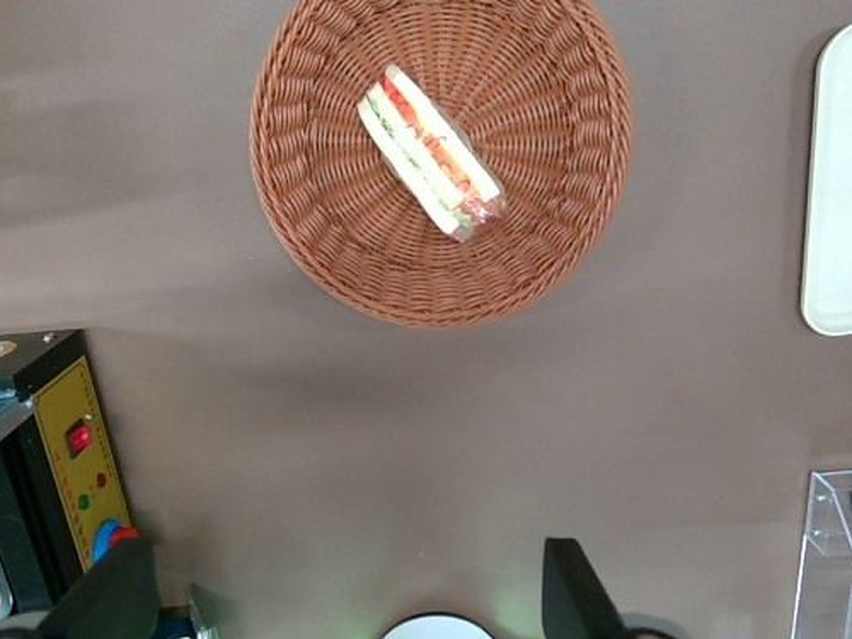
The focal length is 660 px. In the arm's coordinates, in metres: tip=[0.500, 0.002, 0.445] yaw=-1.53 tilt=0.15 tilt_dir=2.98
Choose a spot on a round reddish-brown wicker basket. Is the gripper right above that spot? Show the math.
Round reddish-brown wicker basket: pixel (312, 242)
Spot straight below the gripper: (400, 242)
Error right in the image ≈ -0.072 m
Error up in the image ≈ 0.005 m
Image right, in the arm's axes = (cos(yaw), sin(yaw)) = (cos(-1.53), sin(-1.53)) = (0.041, -0.999)
Image up, in the arm's axes = (-sin(yaw), cos(yaw)) = (0.999, 0.041)
Move = error right × image right + error up × image up = -0.072 × (0.041, -0.999) + 0.005 × (0.999, 0.041) = (0.002, 0.072) m
Goal = tip + move = (0.500, 0.002) + (0.002, 0.072) = (0.502, 0.074) m
Length of the move = √(0.002² + 0.072²) = 0.072 m
Lined up (within 0.02 m)? 0.072 ≥ 0.02, so no
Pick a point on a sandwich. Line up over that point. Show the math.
Sandwich: pixel (433, 154)
Spot straight below the gripper: (400, 242)
Error right in the image ≈ 0.026 m
Error up in the image ≈ 0.078 m
Image right, in the arm's axes = (cos(yaw), sin(yaw)) = (cos(-1.53), sin(-1.53)) = (0.041, -0.999)
Image up, in the arm's axes = (-sin(yaw), cos(yaw)) = (0.999, 0.041)
Move = error right × image right + error up × image up = 0.026 × (0.041, -0.999) + 0.078 × (0.999, 0.041) = (0.079, -0.023) m
Goal = tip + move = (0.500, 0.002) + (0.079, -0.023) = (0.579, -0.021) m
Length of the move = √(0.079² + (-0.023)²) = 0.082 m
Lined up before moving (within 0.02 m)? 0.082 ≥ 0.02, so no
